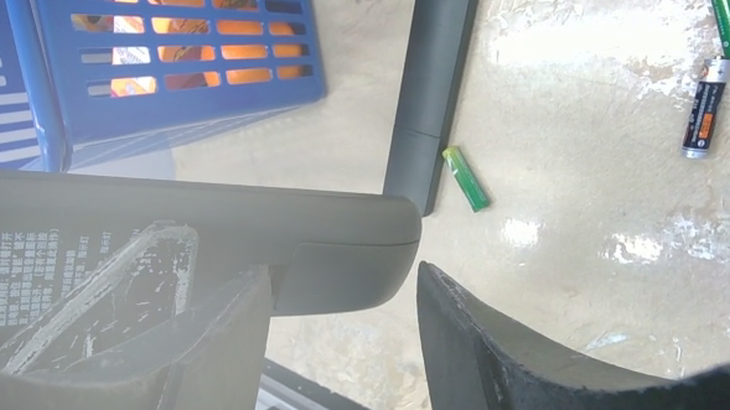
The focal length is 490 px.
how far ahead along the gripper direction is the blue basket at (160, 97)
Around 13.7 cm
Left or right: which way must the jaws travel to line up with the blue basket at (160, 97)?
Left
